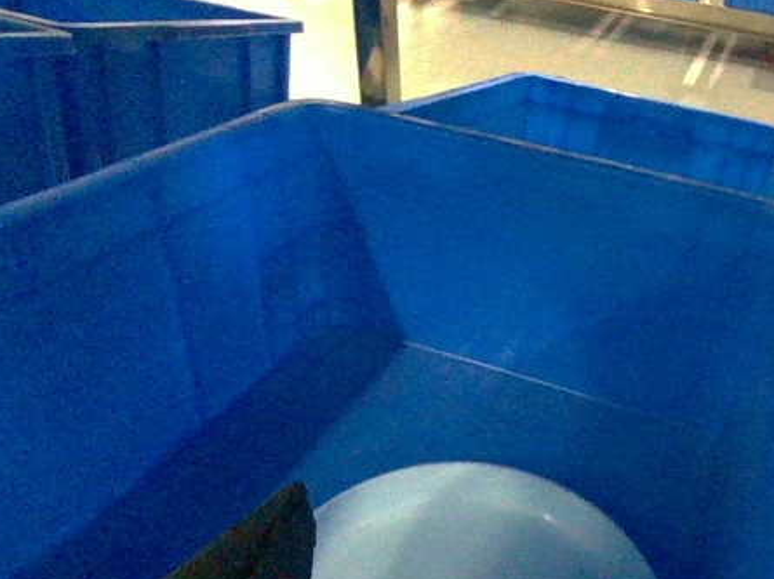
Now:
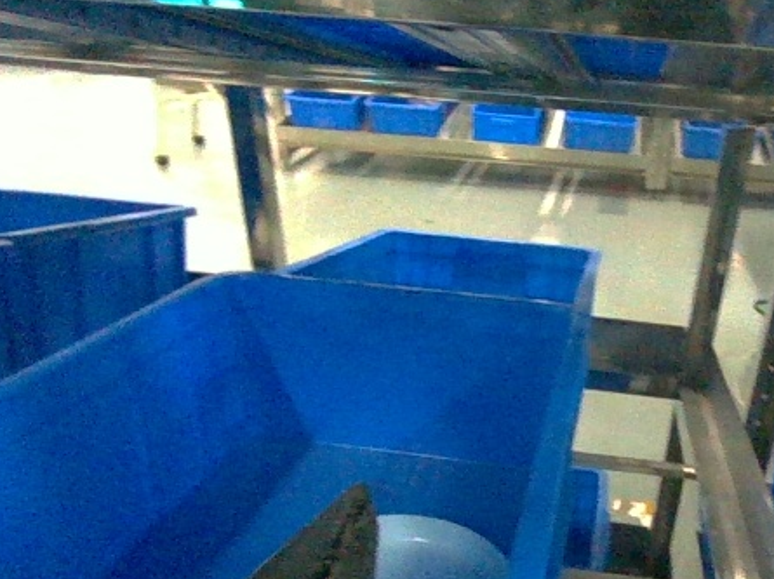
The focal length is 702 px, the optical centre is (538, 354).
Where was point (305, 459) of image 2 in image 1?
[394, 364]
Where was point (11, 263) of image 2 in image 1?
[69, 61]
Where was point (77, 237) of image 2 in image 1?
[156, 40]
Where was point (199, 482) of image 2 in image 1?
[257, 378]
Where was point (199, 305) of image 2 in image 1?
[268, 140]
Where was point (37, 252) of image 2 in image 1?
[104, 53]
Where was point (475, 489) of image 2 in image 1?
[612, 442]
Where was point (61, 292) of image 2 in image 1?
[136, 107]
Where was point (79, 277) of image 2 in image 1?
[158, 90]
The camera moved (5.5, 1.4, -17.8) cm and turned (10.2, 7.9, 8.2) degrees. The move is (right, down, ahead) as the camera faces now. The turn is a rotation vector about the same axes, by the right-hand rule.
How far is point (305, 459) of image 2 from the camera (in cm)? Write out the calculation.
Match in image 1: (394, 364)
Lens distortion: small
Corrected for the turn = (394, 364) rotated by (-10.2, -7.9, -8.2) degrees = (298, 523)
Parallax in y = 523 - 459 = 64 px
Pixels from centre = 523 - 354 = 169 px
Depth = (focal length * move down - pixels from centre * move ahead) / parallax = (702 * 1.4 - 169 * (-17.8)) / 64 = (982.8 - (-3008.2)) / 64 = 3991 / 64 = 62.4 cm
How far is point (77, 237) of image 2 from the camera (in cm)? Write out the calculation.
Match in image 1: (156, 40)
Lens distortion: small
Corrected for the turn = (156, 40) rotated by (-10.2, -7.9, -8.2) degrees = (12, 224)
Parallax in x = 12 - 77 = -65 px
Pixels from centre = 12 - 538 = -526 px
Depth = (focal length * move right - pixels from centre * move ahead) / parallax = (702 * 5.5 - (-526) * (-17.8)) / (-65) = (3861 - 9362.8) / (-65) = -5501.8 / (-65) = 84.6 cm
